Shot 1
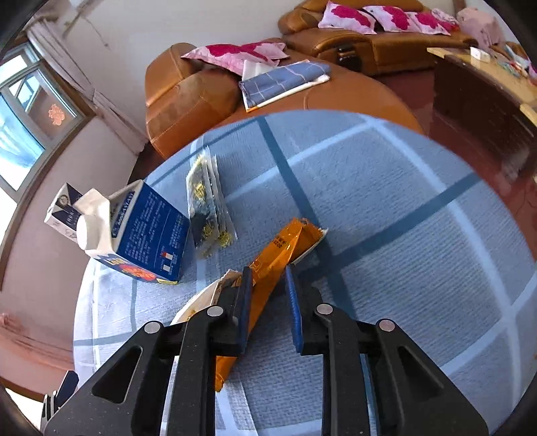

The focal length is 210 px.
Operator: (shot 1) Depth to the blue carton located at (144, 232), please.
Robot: 15.5 centimeters
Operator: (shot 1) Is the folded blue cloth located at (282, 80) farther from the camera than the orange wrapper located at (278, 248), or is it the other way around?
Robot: The folded blue cloth
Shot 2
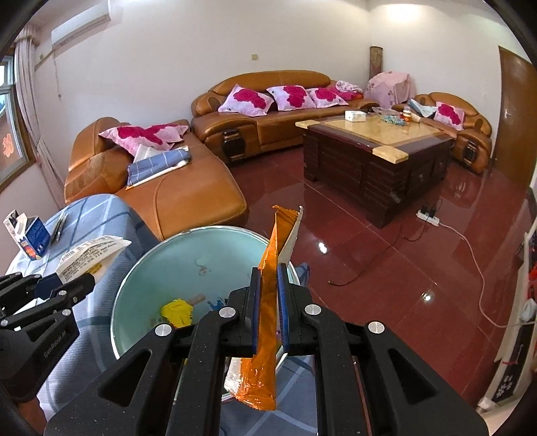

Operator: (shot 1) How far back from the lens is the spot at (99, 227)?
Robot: 12.5 centimeters
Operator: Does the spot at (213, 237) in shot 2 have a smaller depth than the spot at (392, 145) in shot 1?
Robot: No
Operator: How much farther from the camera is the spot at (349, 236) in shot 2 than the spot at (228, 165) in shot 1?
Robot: 83.1 centimeters
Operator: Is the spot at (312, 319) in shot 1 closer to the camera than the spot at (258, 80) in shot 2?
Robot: Yes
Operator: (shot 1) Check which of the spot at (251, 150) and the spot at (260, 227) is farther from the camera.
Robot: The spot at (251, 150)
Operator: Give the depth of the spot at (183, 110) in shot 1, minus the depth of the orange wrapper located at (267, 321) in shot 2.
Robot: 65.5 centimeters
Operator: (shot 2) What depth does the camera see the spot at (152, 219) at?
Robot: 73.2 centimeters
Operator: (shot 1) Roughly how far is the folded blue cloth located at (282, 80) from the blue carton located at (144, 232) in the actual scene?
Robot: 84.4 centimeters
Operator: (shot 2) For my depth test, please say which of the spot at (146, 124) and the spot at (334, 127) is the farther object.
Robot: The spot at (146, 124)
